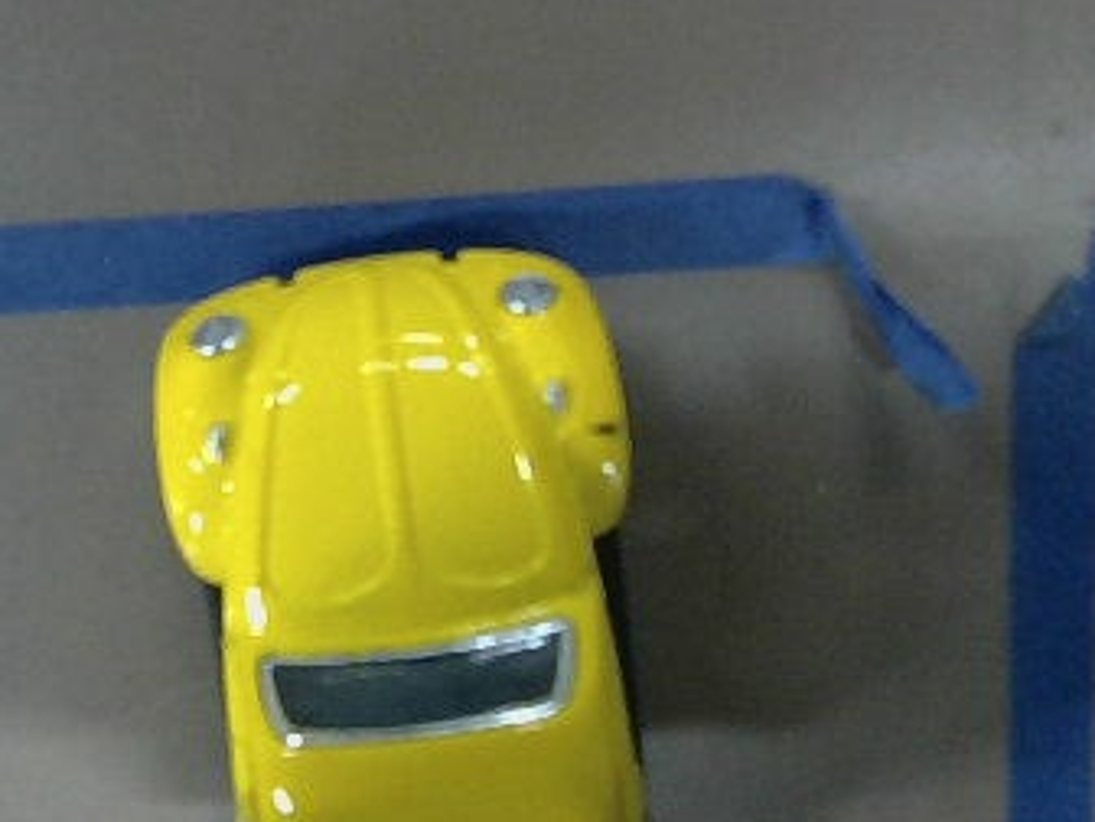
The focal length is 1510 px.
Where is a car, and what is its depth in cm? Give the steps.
Pixel: (392, 428)
Edge pixels: (227, 710), (628, 692)
Size in pixels = √((628 - 227)² + (710 - 692)²) = 401 px
Physical size ≈ 4.0 cm
Distance = focal length · physical size / size in pixels = 1510 · 4.0 / 401 = 15.1 cm
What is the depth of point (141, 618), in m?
0.181
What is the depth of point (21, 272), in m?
0.173
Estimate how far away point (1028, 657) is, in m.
0.178
